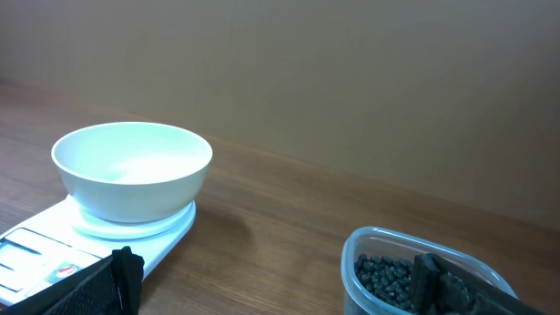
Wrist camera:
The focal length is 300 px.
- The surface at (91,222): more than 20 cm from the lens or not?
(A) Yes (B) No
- (A) Yes
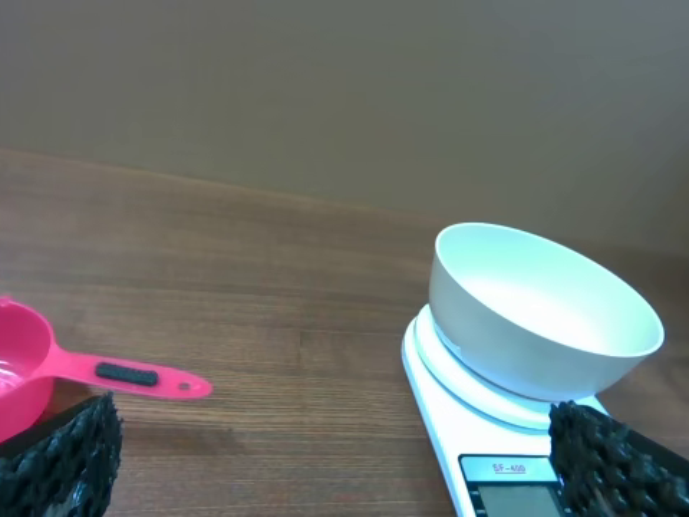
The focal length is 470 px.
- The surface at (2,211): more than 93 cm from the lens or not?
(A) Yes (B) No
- (B) No
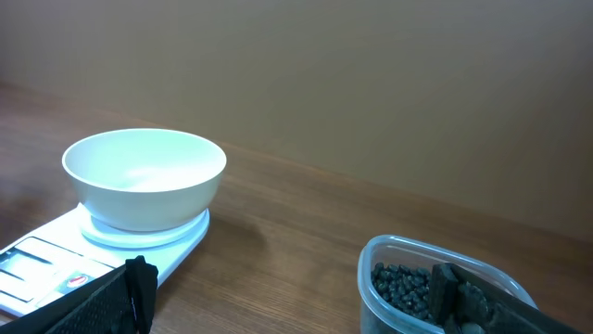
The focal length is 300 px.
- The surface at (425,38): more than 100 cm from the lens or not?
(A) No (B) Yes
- (A) No
